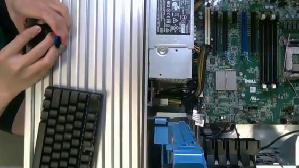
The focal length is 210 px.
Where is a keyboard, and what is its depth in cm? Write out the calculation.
Position in the image: (63, 151)
Opposite edges: (35, 149), (91, 158)
Apparent size = sqrt((91 - 35)^2 + (158 - 149)^2) = 57 px
Actual size ≈ 11.8 cm
Distance from the camera = focal length * actual size / apparent size = 210 * 11.8 / 57 = 43.5 cm
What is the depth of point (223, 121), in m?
0.442
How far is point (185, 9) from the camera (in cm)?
30.6
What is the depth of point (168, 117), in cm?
31.0
